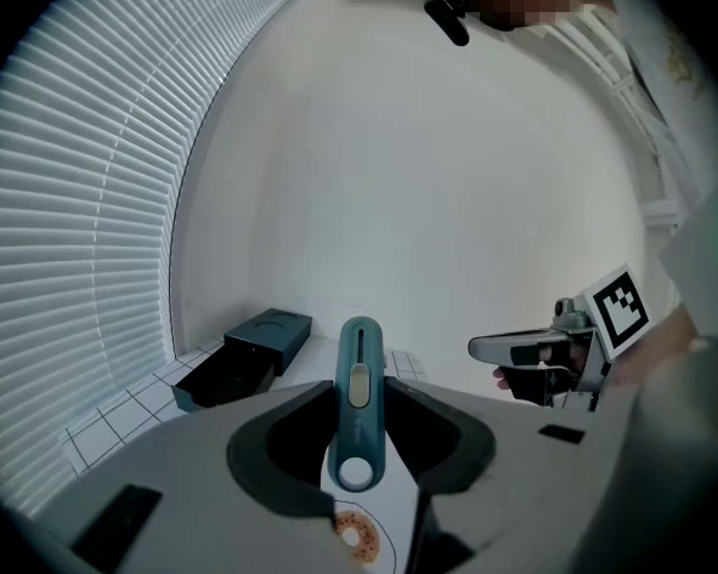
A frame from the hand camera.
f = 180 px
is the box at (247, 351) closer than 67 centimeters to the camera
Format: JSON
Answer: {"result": true}
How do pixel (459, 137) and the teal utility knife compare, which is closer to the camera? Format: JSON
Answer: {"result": "teal utility knife"}
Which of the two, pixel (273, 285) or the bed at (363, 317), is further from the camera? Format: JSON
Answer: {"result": null}
